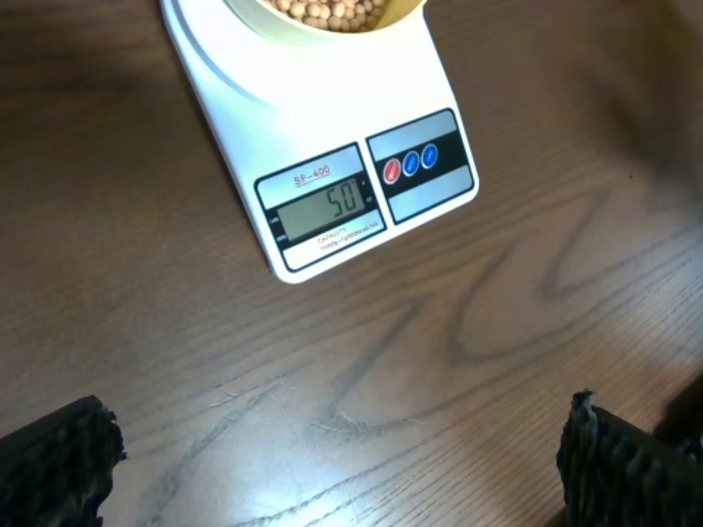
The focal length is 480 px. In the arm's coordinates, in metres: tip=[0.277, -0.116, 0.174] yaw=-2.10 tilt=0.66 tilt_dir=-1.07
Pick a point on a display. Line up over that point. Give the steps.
Display: pixel (331, 204)
Going straight down, the gripper lands at: (218, 354)
Gap right in the picture ~ 0.058 m
Gap up in the picture ~ 0.086 m
Picture right, in the arm's axes = (cos(yaw), sin(yaw)) = (cos(-2.10), sin(-2.10)) = (-0.505, -0.863)
Picture up, in the arm's axes = (-sin(yaw), cos(yaw)) = (0.863, -0.505)
Move = gap right * picture right + gap up * picture up = 0.058 * (-0.505, -0.863) + 0.086 * (0.863, -0.505) = (0.045, -0.093) m
Target = tip + move = (0.277, -0.116) + (0.045, -0.093) = (0.322, -0.209) m
Distance to move = sqrt(0.045**2 + (-0.093)**2) = 0.103 m
Already lined up (within 0.02 m)? 0.103 >= 0.02, so no
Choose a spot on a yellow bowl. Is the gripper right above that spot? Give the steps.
Yellow bowl: pixel (273, 24)
Going straight down, the gripper lands at: (218, 354)
Gap right in the picture ~ 0.008 m
Gap up in the picture ~ 0.152 m
Picture right, in the arm's axes = (cos(yaw), sin(yaw)) = (cos(-2.10), sin(-2.10)) = (-0.505, -0.863)
Picture up, in the arm's axes = (-sin(yaw), cos(yaw)) = (0.863, -0.505)
Move = gap right * picture right + gap up * picture up = 0.008 * (-0.505, -0.863) + 0.152 * (0.863, -0.505) = (0.127, -0.084) m
Target = tip + move = (0.277, -0.116) + (0.127, -0.084) = (0.404, -0.200) m
Distance to move = sqrt(0.127**2 + (-0.084)**2) = 0.152 m
Lined up (within 0.02 m)? 0.152 >= 0.02, so no
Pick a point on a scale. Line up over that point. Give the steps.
Scale: pixel (334, 116)
Going straight down, the gripper lands at: (218, 354)
Gap right in the picture ~ 0.055 m
Gap up in the picture ~ 0.135 m
Picture right, in the arm's axes = (cos(yaw), sin(yaw)) = (cos(-2.10), sin(-2.10)) = (-0.505, -0.863)
Picture up, in the arm's axes = (-sin(yaw), cos(yaw)) = (0.863, -0.505)
Move = gap right * picture right + gap up * picture up = 0.055 * (-0.505, -0.863) + 0.135 * (0.863, -0.505) = (0.089, -0.116) m
Target = tip + move = (0.277, -0.116) + (0.089, -0.116) = (0.366, -0.232) m
Distance to move = sqrt(0.089**2 + (-0.116)**2) = 0.146 m
Already lined up (within 0.02 m)? 0.146 >= 0.02, so no
